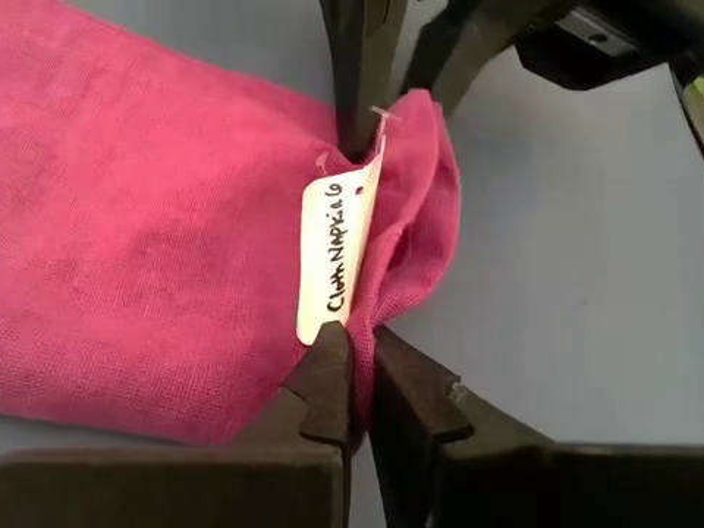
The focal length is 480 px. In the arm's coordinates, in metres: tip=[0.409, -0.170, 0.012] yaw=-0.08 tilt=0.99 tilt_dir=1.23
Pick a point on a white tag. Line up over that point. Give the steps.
White tag: pixel (332, 255)
Where the gripper would land: (323, 375)
Gap right in the picture ≈ -0.006 m
Gap up in the picture ≈ 0.023 m
Picture right, in the arm's axes = (cos(yaw), sin(yaw)) = (cos(-0.08), sin(-0.08)) = (0.997, -0.080)
Picture up, in the arm's axes = (-sin(yaw), cos(yaw)) = (0.080, 0.997)
Move = gap right × picture right + gap up × picture up = -0.006 × (0.997, -0.080) + 0.023 × (0.080, 0.997) = (-0.004, 0.023) m
New position = tip + move = (0.409, -0.170) + (-0.004, 0.023) = (0.405, -0.147) m
Distance to move = √((-0.004)² + 0.023²) = 0.023 m
Lined up already (within 0.02 m)? 0.023 ≥ 0.02, so no
